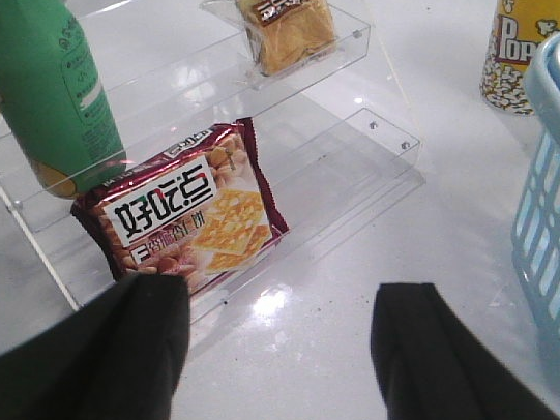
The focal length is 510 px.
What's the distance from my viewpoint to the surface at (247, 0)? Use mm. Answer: 417 millimeters
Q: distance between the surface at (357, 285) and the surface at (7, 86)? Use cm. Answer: 29.7 centimeters
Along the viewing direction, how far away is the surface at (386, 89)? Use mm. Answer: 622 millimeters
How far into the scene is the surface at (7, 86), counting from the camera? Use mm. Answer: 304 millimeters
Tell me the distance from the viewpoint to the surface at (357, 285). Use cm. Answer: 43.6 centimeters
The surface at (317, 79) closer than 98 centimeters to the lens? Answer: yes
